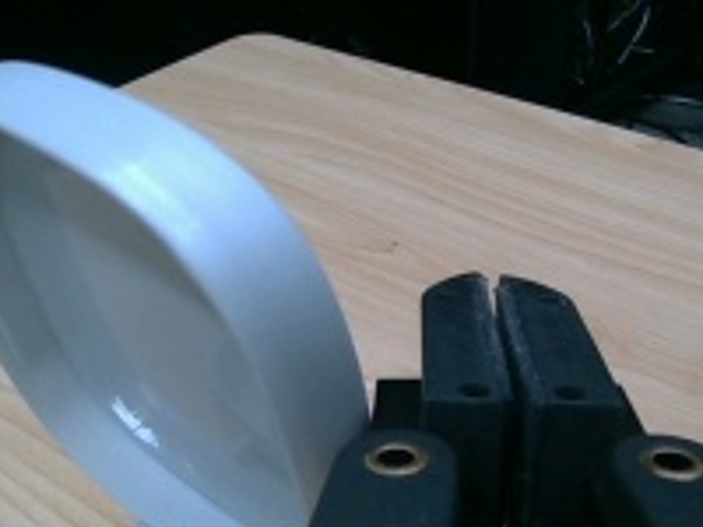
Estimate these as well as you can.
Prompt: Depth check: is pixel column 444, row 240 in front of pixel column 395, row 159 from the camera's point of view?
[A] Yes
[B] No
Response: A

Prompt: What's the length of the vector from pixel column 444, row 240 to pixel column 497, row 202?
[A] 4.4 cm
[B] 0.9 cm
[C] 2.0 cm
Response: A

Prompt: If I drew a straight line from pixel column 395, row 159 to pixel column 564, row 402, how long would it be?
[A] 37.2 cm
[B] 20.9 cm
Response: A

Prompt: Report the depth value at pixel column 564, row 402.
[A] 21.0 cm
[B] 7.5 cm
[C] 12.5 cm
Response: B

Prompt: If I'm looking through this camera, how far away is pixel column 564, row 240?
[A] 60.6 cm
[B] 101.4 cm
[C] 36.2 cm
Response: C

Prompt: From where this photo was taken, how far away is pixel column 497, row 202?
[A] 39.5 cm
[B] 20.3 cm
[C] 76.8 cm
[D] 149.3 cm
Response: A

